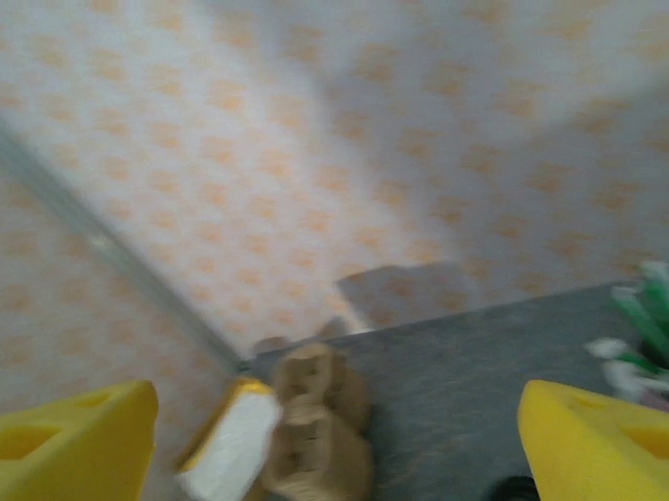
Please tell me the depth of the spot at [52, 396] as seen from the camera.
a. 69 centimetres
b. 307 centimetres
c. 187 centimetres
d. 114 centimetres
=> a
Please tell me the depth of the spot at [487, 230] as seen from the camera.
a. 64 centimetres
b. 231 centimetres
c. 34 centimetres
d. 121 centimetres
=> a
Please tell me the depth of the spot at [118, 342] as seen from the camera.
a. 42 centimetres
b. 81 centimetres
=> b
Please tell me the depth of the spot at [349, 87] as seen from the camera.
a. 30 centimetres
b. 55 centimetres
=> b
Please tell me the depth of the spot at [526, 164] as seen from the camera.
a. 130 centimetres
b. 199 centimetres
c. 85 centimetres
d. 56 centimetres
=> d
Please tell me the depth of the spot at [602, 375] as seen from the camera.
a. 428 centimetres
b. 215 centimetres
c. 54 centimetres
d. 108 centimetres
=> c
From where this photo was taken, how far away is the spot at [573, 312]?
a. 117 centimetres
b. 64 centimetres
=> b
